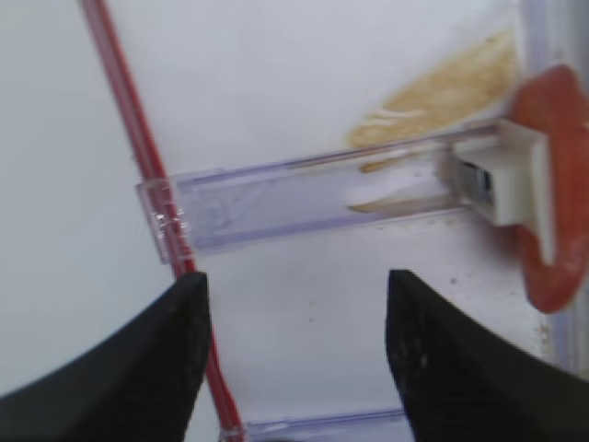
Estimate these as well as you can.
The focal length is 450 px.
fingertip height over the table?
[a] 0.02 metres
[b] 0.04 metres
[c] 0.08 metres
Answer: c
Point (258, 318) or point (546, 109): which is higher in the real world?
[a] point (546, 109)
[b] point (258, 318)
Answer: a
